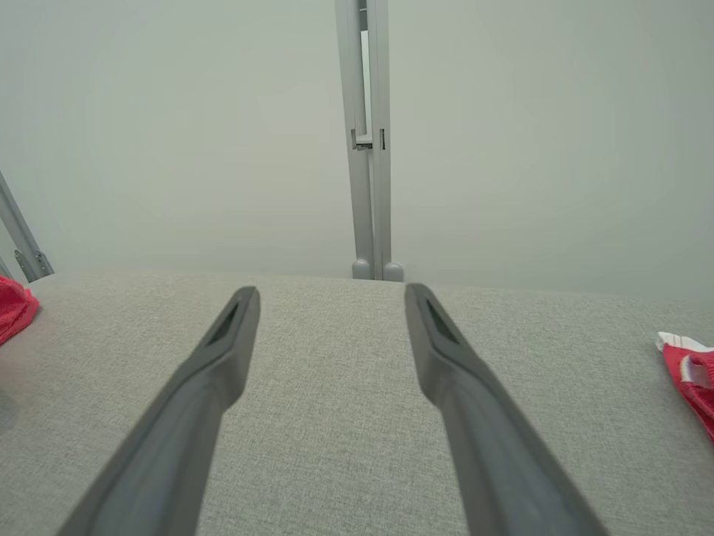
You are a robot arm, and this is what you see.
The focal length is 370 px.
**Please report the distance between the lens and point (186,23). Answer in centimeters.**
61.9 cm, roughly.

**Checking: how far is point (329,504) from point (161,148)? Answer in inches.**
That's roughly 30.4 in.

